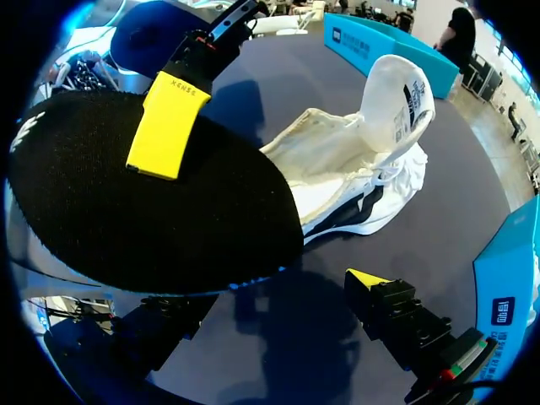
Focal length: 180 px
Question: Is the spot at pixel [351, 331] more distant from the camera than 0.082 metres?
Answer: Yes

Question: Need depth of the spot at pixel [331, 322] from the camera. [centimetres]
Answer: I'd say 16.5 centimetres.

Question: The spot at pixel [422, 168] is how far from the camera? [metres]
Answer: It's 0.144 metres away.

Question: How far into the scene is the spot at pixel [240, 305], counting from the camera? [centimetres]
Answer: It's about 18.1 centimetres away.

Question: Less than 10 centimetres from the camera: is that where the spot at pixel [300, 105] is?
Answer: No

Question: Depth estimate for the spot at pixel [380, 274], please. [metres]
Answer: Looks like 0.178 metres.

